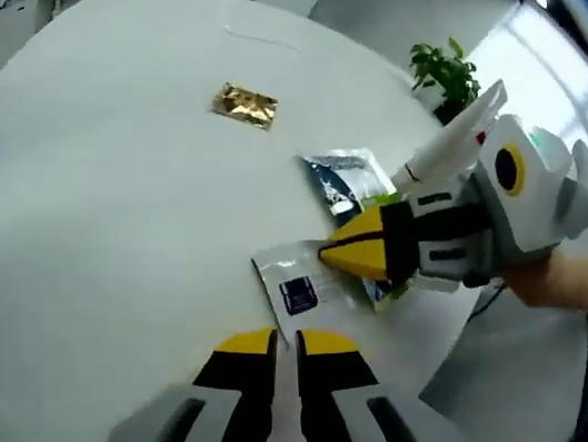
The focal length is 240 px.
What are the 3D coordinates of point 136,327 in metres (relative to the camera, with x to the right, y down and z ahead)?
(-0.083, 0.057, 0.095)

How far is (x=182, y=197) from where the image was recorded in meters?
0.145

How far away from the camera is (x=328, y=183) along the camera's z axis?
0.210 meters

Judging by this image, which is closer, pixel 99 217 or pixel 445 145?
pixel 99 217

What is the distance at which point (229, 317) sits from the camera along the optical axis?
4.82 inches

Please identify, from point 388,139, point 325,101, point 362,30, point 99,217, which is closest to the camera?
point 99,217

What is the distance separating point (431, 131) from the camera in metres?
0.585

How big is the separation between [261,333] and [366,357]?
9.7 cm

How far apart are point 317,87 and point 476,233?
0.313m

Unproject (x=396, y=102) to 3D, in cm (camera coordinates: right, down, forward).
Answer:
(27.7, -31.2, 53.1)

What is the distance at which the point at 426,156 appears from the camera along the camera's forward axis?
0.736 ft

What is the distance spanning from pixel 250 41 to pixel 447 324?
52.6 centimetres

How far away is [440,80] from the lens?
0.683 meters

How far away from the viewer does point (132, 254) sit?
0.112 metres

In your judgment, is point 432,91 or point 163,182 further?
point 432,91

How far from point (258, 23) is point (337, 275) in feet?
1.996

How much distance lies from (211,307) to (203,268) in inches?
0.93

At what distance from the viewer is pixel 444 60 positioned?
2.112ft

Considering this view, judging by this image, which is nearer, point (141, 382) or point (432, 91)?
point (141, 382)

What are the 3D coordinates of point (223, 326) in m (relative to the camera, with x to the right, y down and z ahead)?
(-0.039, 0.059, 0.118)

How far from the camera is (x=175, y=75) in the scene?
7.98 inches

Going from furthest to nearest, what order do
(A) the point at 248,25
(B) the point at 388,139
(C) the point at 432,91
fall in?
(C) the point at 432,91, (A) the point at 248,25, (B) the point at 388,139

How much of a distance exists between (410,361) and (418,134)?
0.492 metres
